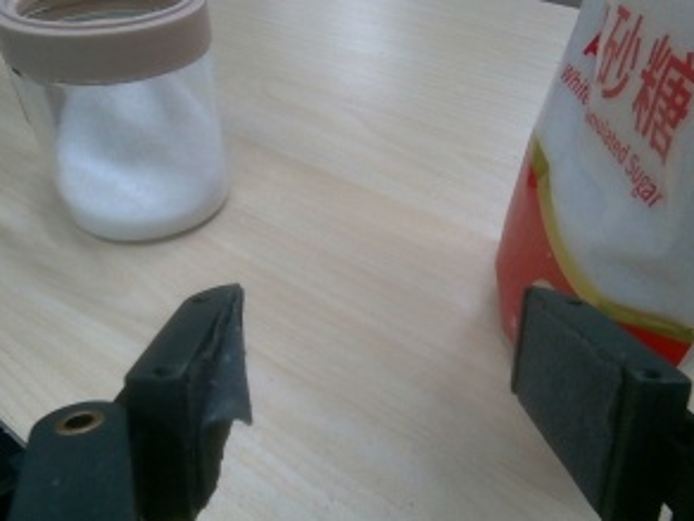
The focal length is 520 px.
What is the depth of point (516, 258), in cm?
18.0
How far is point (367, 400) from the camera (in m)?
0.181
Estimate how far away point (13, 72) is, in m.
0.192
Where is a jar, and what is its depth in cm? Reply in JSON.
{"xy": [108, 58], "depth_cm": 17.7}
